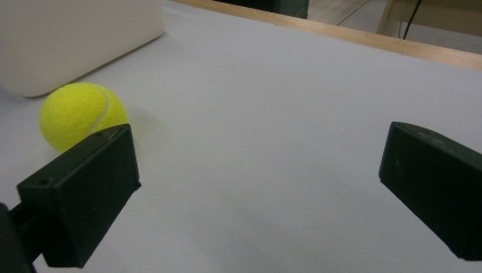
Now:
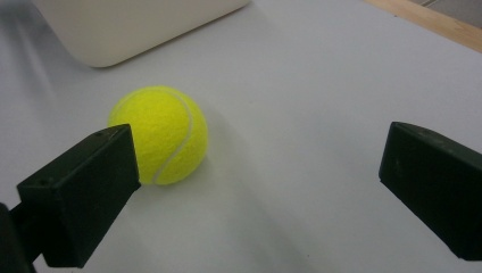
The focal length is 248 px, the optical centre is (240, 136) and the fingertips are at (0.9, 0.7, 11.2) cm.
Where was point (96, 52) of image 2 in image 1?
[31, 80]
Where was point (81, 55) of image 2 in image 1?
[15, 86]
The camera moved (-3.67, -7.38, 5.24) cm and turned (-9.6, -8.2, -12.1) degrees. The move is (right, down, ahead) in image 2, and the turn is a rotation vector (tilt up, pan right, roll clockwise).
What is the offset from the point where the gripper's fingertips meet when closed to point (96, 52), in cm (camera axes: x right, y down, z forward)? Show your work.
In image 1: (31, 80)
Lens distortion: small
Without the rotation = (31, 80) rotated by (9.6, 8.2, 12.1) degrees = (94, 4)
Disparity in y = 4 - 52 = -48 px
Pixels from centre = 4 - 136 = -132 px
Depth = (focal length * move down - pixels from centre * move ahead) / disparity = (248 * (-7.38) - (-132) * 5.24) / (-48) = (-1830.24 - (-691.68)) / (-48) = -1138.56 / (-48) = 23.7 cm
Right of the camera ~ -13.9 cm
Down from the camera ~ -8.1 cm
From the fingertips = (right, down, depth) - fingertips = (-13.9, -8.1, 23.7) - (0.9, 0.7, 11.2) = (-14.8, -8.8, 12.5) cm
Would closing now pinch that exact spot? no
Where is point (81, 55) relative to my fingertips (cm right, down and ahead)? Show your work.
In image 1: (15, 86)
Lens distortion: small
Without the rotation = (15, 86) rotated by (9.6, 8.2, 12.1) degrees = (80, 8)
Disparity in y = 8 - 55 = -47 px
Pixels from centre = 8 - 136 = -128 px
Depth = (focal length * move down - pixels from centre * move ahead) / disparity = (248 * (-7.38) - (-128) * 5.24) / (-47) = (-1830.24 - (-670.72)) / (-47) = -1159.52 / (-47) = 24.7 cm
Right of the camera ~ -16.0 cm
Down from the camera ~ -8.2 cm
From the fingertips = (right, down, depth) - fingertips = (-16.0, -8.2, 24.7) - (0.9, 0.7, 11.2) = (-16.9, -8.9, 13.5) cm
Would closing now pinch that exact spot? no
